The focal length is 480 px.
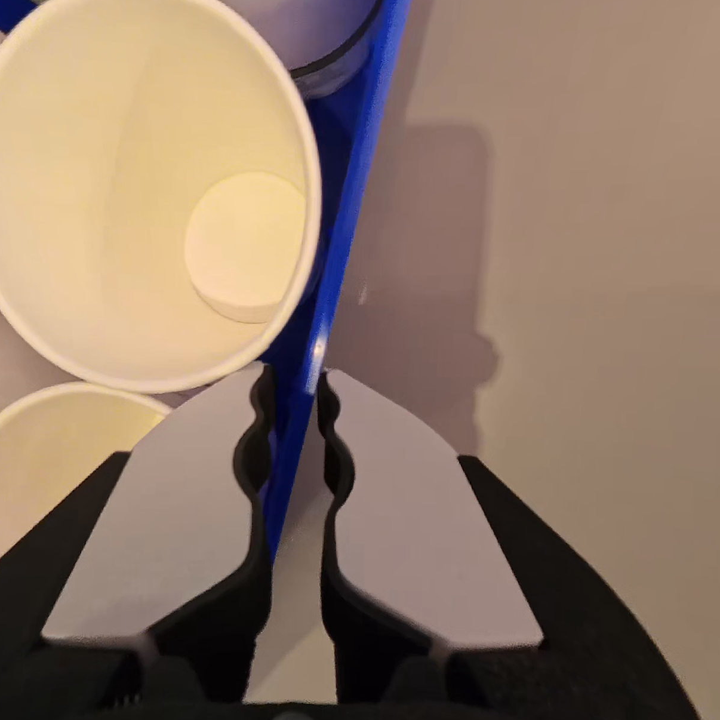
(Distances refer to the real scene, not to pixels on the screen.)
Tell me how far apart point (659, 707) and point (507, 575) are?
2.1 centimetres

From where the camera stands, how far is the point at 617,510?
0.23 meters

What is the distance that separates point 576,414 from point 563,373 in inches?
0.75

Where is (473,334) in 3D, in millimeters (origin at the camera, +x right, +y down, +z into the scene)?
(47, -9, 220)

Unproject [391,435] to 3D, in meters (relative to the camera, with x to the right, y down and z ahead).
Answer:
(0.006, 0.016, 0.100)

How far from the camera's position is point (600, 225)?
0.694 ft

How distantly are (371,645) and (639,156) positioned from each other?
8.23 inches

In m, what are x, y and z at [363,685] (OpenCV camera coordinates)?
(0.001, 0.171, 0.237)

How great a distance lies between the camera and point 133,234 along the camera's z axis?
0.16 meters

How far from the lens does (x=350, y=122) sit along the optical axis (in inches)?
7.25

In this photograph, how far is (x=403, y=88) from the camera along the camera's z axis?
0.686ft

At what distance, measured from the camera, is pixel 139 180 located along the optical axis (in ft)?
0.50

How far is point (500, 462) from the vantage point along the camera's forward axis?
0.746 ft

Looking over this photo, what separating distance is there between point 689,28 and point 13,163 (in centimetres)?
22.8

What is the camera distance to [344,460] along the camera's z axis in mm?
92

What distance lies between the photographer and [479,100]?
0.21m
